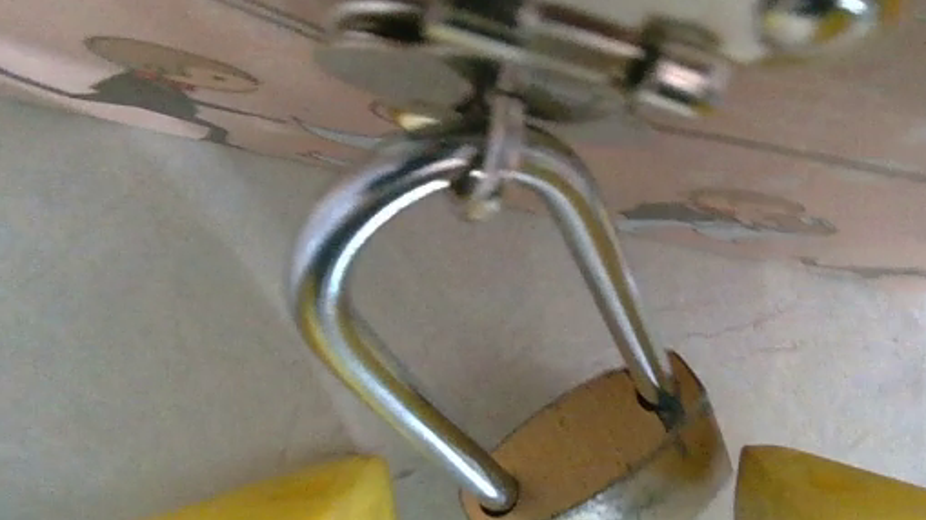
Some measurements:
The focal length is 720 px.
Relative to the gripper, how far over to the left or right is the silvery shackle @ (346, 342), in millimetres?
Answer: left 18 millimetres
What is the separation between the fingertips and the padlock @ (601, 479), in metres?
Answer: approx. 0.015 metres
